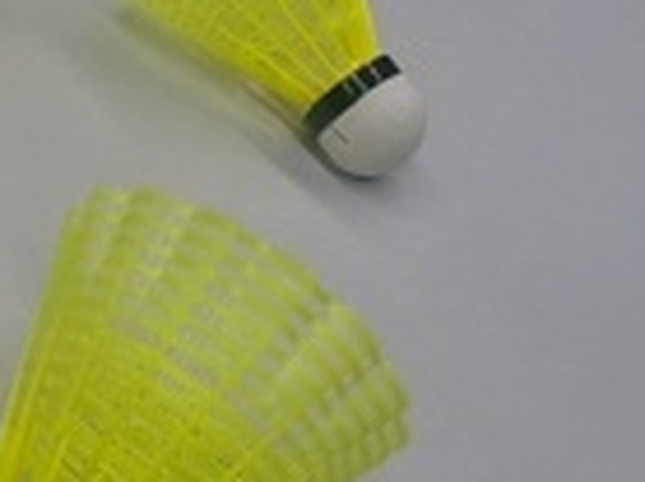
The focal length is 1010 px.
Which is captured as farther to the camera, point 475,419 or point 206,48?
point 206,48

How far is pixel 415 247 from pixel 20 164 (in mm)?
96

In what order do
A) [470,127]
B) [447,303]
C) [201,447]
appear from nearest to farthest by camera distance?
[201,447], [447,303], [470,127]

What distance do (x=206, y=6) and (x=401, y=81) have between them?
0.050 m

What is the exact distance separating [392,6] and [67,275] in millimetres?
200

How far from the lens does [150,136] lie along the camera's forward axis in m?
0.237

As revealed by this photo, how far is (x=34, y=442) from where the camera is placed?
0.137 m

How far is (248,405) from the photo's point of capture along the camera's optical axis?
136 mm

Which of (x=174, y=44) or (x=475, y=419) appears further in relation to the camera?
(x=174, y=44)

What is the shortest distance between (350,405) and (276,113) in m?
0.133

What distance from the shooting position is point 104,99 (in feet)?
0.782

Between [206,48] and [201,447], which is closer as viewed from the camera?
[201,447]

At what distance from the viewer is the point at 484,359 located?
0.770 feet

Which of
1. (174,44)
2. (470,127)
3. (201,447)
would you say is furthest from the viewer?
(470,127)

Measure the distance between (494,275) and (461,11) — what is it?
117mm

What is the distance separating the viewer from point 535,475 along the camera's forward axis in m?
0.219

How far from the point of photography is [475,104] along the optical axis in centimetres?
30.3

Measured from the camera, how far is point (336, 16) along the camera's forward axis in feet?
0.790

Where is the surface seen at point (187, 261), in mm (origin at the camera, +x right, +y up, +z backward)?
(-19, -3, -138)

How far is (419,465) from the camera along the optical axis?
0.207 metres

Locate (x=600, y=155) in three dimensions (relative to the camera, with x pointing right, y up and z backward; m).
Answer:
(0.082, 0.026, -0.311)

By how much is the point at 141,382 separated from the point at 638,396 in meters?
0.151

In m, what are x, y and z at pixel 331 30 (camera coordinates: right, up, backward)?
(0.002, 0.050, -0.241)
